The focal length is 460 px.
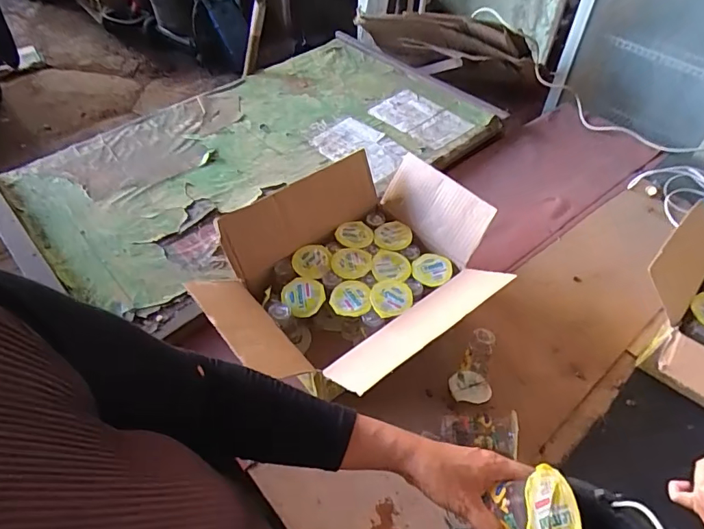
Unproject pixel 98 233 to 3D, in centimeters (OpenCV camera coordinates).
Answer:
(-54.2, -6.7, 98.3)

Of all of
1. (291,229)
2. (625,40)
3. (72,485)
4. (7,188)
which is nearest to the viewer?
(72,485)

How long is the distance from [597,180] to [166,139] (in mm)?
1118

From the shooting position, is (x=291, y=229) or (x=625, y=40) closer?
(x=291, y=229)

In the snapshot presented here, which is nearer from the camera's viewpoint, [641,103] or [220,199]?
[220,199]

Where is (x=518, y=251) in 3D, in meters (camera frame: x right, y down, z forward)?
(0.370, -0.028, 1.020)

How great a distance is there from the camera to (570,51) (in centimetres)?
145.1

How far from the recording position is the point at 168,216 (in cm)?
102.2

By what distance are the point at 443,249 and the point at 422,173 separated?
14.9cm

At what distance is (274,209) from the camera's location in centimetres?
82.6

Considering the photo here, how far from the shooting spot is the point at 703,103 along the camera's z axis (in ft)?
4.450

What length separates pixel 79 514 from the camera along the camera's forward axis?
0.851 feet

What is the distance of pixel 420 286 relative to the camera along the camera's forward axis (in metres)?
0.823

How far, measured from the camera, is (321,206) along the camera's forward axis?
2.810 ft

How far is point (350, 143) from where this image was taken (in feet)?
3.935

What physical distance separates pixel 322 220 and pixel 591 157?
2.713 feet

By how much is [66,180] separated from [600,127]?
55.56 inches

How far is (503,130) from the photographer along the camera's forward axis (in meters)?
1.280

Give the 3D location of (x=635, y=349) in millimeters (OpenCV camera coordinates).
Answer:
(546, 163, 885)

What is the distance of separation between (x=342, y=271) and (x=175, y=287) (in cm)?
33.2

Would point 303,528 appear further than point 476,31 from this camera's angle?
No

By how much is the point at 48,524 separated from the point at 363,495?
1.767ft

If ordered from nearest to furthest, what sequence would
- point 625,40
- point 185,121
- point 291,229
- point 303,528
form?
point 303,528, point 291,229, point 185,121, point 625,40
